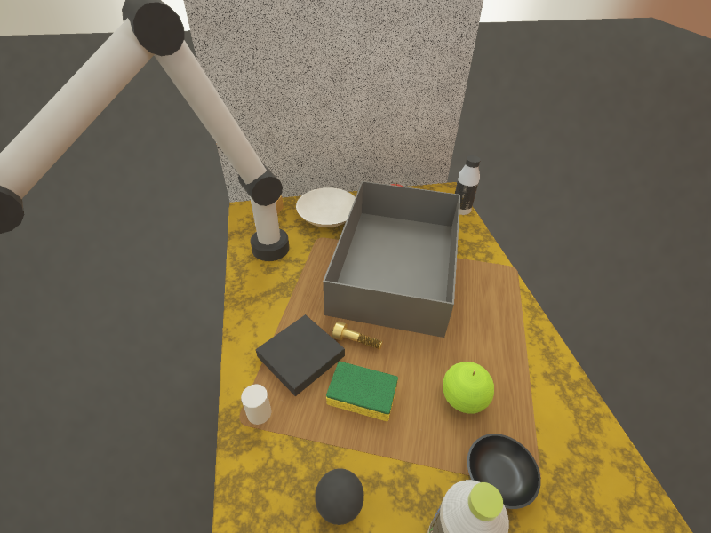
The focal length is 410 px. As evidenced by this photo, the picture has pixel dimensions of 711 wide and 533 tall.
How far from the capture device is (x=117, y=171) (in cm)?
221.5

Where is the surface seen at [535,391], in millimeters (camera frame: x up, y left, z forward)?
(-196, -283, 643)

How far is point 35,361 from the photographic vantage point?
135.9 centimetres

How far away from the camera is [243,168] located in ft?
2.280

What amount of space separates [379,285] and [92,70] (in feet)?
1.793

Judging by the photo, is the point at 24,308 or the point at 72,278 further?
the point at 72,278

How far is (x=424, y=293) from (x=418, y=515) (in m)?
0.379

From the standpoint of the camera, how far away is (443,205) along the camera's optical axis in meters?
0.902

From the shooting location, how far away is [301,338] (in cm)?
67.7

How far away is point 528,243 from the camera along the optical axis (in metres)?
1.849

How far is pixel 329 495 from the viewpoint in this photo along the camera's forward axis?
1.565 feet

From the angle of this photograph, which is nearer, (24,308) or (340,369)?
(340,369)

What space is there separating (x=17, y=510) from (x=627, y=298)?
2.085 m

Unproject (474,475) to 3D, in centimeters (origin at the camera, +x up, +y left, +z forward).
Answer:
(-27.5, -15.6, 53.7)

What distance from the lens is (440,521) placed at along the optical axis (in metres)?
0.428

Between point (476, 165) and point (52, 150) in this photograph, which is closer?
point (52, 150)
